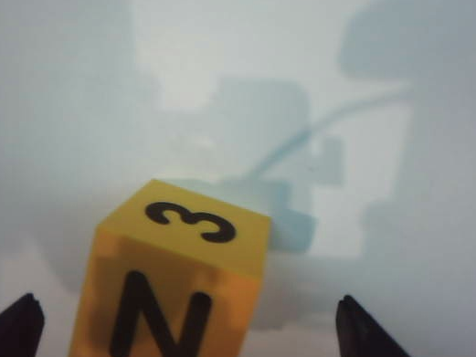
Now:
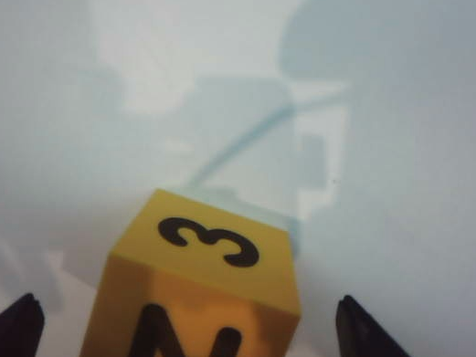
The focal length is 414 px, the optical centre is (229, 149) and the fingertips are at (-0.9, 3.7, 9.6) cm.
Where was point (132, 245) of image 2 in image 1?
[117, 221]
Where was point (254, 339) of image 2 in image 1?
[223, 303]
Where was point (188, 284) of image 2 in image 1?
[164, 253]
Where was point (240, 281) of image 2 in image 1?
[213, 253]
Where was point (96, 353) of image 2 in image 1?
[87, 316]
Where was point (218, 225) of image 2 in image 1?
[203, 210]
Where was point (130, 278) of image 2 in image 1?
[114, 248]
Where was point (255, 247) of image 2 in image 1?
[233, 228]
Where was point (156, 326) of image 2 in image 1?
[139, 290]
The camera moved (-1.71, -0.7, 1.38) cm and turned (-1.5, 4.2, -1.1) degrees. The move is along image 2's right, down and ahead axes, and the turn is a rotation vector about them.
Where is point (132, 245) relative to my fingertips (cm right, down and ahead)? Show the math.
In image 1: (117, 221)
Lens distortion: small
Without the rotation = (117, 221) rotated by (1.5, -4.2, 1.1) degrees = (83, 209)
Parallax in x = 83 - 132 = -49 px
Pixels from centre = 83 - 229 = -146 px
Depth = (focal length × move right - pixels from centre × move ahead) / parallax = (414 × (-1.71) - (-146) × 1.38) / (-49) = (-707.94 - (-201.48)) / (-49) = -506.46 / (-49) = 10.3 cm
Right of the camera = (x - centre x) × depth / focal length = (132 - 229) × 10.3 / 414 = -2.4 cm
Down from the camera = (y - centre y) × depth / focal length = (245 - 149) × 10.3 / 414 = 2.4 cm
From the fingertips = (right, down, depth) - fingertips = (-2.4, 2.4, 10.3) - (-0.9, 3.7, 9.6) = (-1.5, -1.3, 0.7) cm
Is that point where the fingertips would close? maybe
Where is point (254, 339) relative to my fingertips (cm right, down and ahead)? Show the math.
In image 1: (223, 303)
Lens distortion: small
Without the rotation = (223, 303) rotated by (1.5, -4.2, 1.1) degrees = (190, 291)
Parallax in x = 190 - 254 = -64 px
Pixels from centre = 190 - 229 = -39 px
Depth = (focal length × move right - pixels from centre × move ahead) / parallax = (414 × (-1.71) - (-39) × 1.38) / (-64) = (-707.94 - (-53.82)) / (-64) = -654.12 / (-64) = 10.2 cm
Right of the camera = (x - centre x) × depth / focal length = (254 - 229) × 10.2 / 414 = 0.6 cm
Down from the camera = (y - centre y) × depth / focal length = (339 - 149) × 10.2 / 414 = 4.7 cm
From the fingertips = (right, down, depth) - fingertips = (0.6, 4.7, 10.2) - (-0.9, 3.7, 9.6) = (1.5, 1.0, 0.6) cm
Is that point where the fingertips would close? maybe
